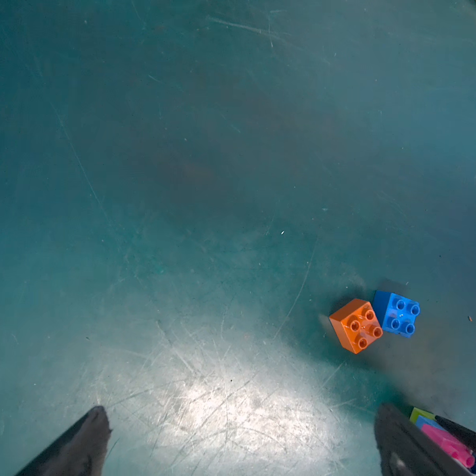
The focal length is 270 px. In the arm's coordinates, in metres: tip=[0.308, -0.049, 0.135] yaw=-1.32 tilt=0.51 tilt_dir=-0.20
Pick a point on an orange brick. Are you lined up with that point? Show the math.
Orange brick: at (358, 329)
Spot straight below the gripper: (206, 315)
Gap right in the picture ≈ 0.123 m
Gap up in the picture ≈ -0.012 m
Picture right, in the arm's axes = (cos(yaw), sin(yaw)) = (cos(-1.32), sin(-1.32)) = (0.248, -0.969)
Picture up, in the arm's axes = (-sin(yaw), cos(yaw)) = (0.969, 0.248)
Move = gap right · picture right + gap up · picture up = 0.123 · (0.248, -0.969) + (-0.012) · (0.969, 0.248) = (0.019, -0.122) m
New position = tip + move = (0.308, -0.049) + (0.019, -0.122) = (0.327, -0.171) m
Distance to move = √(0.019² + (-0.122)²) = 0.123 m
Lined up (within 0.02 m)? 0.123 ≥ 0.02, so no
